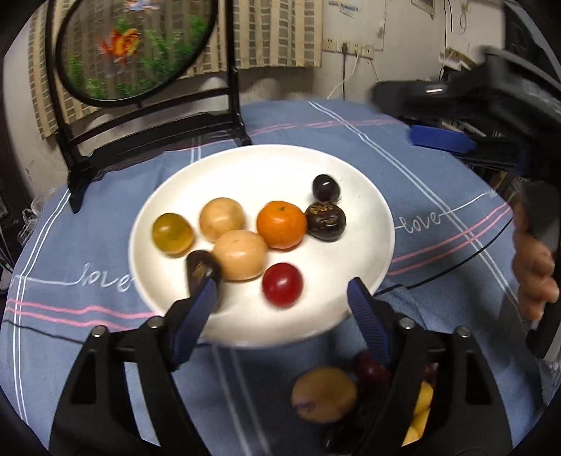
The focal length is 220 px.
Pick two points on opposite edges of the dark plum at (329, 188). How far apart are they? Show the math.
Actual size ≈ 3.1 cm
Opposite edges: (312, 187), (340, 189)
Size in the image = √((340 − 312)² + (189 − 187)²) = 28 px
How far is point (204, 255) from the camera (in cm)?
14.2
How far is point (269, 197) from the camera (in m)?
0.25
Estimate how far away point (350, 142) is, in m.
0.35
